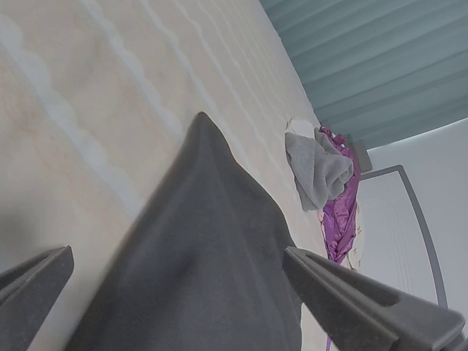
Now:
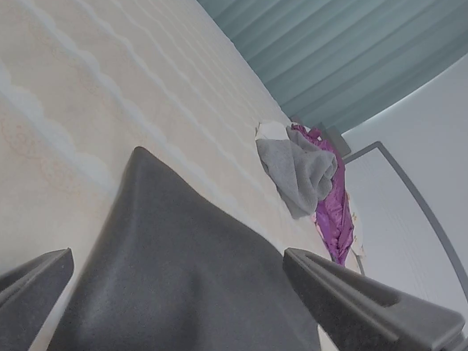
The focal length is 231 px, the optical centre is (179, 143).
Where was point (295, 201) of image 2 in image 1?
[308, 193]
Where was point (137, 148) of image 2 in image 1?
[200, 113]
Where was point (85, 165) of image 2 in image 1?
[167, 116]
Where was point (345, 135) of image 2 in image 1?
[370, 152]
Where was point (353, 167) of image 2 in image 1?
[370, 184]
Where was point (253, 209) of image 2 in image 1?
[273, 187]
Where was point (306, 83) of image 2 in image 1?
[343, 92]
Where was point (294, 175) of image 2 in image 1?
[312, 171]
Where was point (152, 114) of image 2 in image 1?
[211, 90]
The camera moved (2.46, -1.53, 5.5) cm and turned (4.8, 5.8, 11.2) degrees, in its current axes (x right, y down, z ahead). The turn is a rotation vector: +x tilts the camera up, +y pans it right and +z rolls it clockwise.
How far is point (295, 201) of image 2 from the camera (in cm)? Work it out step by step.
In image 1: (308, 193)
Lens distortion: too large to triangulate
Depth by eye ≈ 37.6 cm
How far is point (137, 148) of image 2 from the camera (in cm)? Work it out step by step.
In image 1: (200, 113)
Lens distortion: small
Corrected for the turn = (200, 113) rotated by (-4.8, -5.8, -11.2) degrees = (172, 131)
Shift in x = 172 - 137 = 35 px
Pixels from centre = 172 - 179 = -7 px
Depth = (focal length * move right - pixels from centre * move ahead) / shift = (231 * 2.46 - (-7) * 5.5) / 35 = (568.26 - (-38.5)) / 35 = 606.76 / 35 = 17.3 cm
